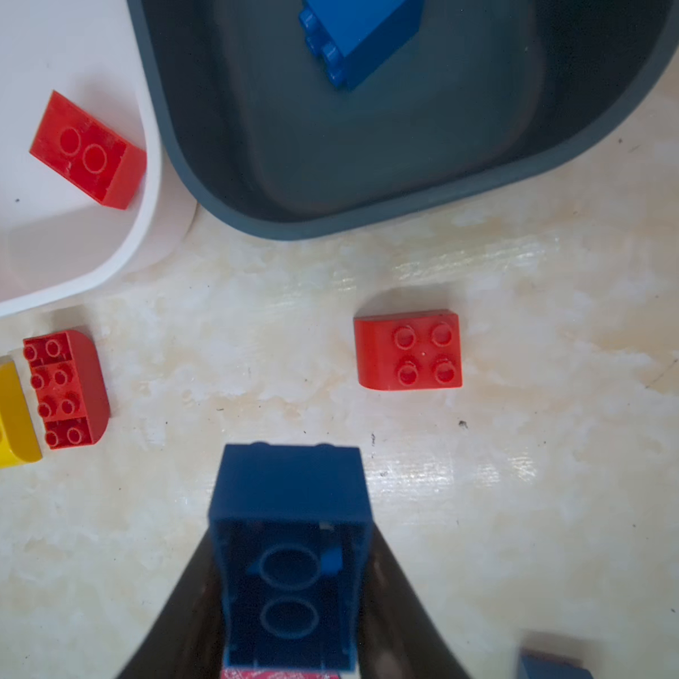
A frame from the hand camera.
quick one: does the red four-stud brick seen at (408,350) move right or left to get to the dark blue brick seen at (290,511)?
Left.
Answer farther or closer: relative to the camera, which way must the dark blue brick seen at (290,511) move to reach the red four-stud brick seen at (408,350)?
Farther.
With the red four-stud brick seen at (408,350) as the reference, is the dark blue-grey bin seen at (210,194) to its left or right in the image?
Left.
Along the camera's depth axis, is the dark blue-grey bin seen at (210,194) farther or closer than the dark blue brick seen at (290,511)?
Farther.
Is the dark blue-grey bin seen at (210,194) down or up from the red four-stud brick seen at (408,350) as it appears in the image?
Up.
Which is it in the photo: is the dark blue brick seen at (290,511) up or down from the red four-stud brick seen at (408,350)?
Down.
